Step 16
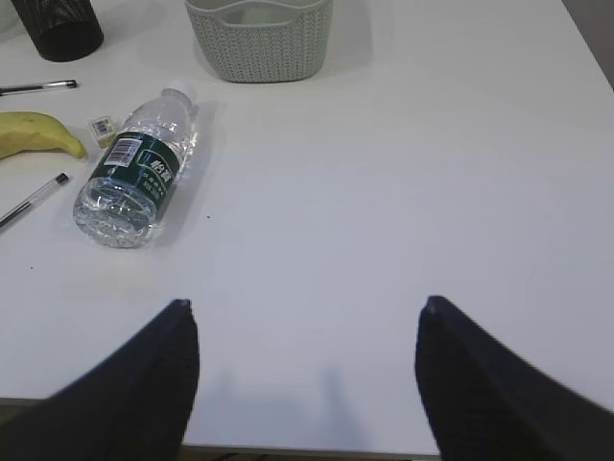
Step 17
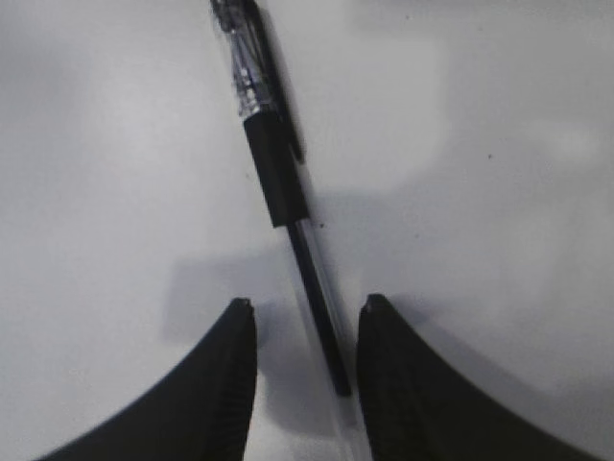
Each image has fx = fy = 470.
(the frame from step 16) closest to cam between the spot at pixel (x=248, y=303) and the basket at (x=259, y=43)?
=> the spot at pixel (x=248, y=303)
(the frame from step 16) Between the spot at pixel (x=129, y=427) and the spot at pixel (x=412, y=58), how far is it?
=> approx. 53.7 centimeters
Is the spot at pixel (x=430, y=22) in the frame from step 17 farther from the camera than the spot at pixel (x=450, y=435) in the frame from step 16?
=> yes
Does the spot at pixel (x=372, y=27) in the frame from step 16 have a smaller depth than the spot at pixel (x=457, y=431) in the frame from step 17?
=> no
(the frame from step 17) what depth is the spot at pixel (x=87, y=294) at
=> approx. 13.4 centimeters
